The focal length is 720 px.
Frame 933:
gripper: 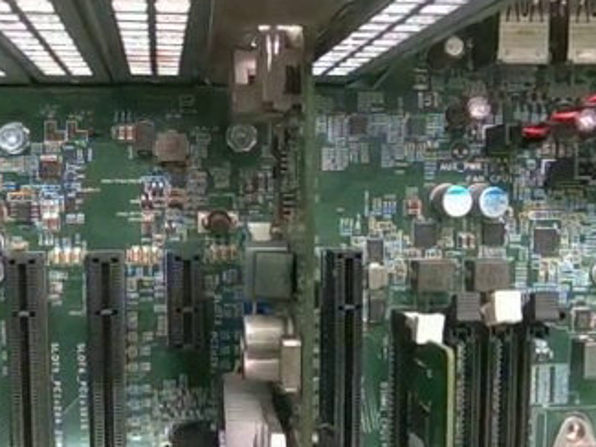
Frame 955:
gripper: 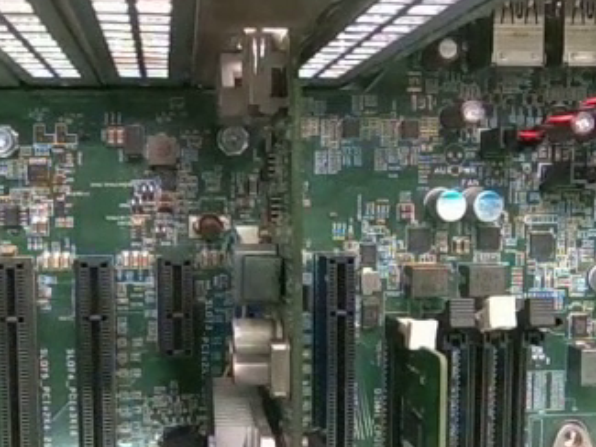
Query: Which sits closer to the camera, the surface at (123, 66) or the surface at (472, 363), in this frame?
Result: the surface at (123, 66)
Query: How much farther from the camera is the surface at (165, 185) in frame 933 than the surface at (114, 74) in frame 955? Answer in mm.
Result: 24 millimeters
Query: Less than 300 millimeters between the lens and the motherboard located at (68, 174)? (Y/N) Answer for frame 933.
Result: Y
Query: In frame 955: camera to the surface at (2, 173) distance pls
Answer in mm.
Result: 175 millimeters
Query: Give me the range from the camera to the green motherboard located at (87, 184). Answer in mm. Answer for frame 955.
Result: 179 millimeters
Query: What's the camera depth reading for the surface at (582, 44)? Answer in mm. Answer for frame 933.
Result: 188 millimeters
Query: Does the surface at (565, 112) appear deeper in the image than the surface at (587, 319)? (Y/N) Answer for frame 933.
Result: N
